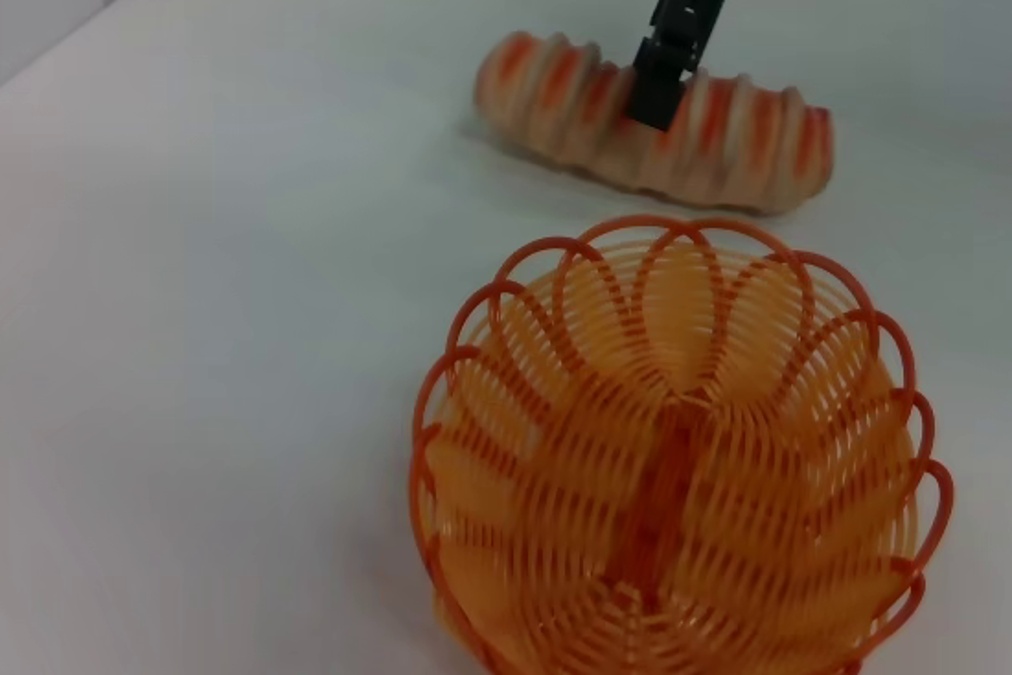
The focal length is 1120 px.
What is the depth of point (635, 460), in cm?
31.3
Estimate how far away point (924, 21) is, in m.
0.543
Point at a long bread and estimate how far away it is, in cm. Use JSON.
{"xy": [744, 144], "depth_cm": 40.0}
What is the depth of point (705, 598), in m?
0.284
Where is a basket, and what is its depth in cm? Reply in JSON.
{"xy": [521, 477], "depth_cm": 30.5}
